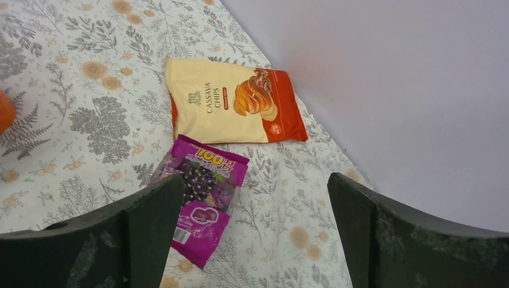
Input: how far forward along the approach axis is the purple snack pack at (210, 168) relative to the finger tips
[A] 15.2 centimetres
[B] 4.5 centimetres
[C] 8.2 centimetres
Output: [A] 15.2 centimetres
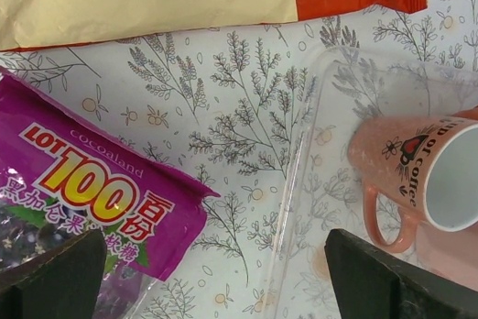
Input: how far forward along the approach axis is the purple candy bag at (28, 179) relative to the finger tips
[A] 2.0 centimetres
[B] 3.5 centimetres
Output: [B] 3.5 centimetres
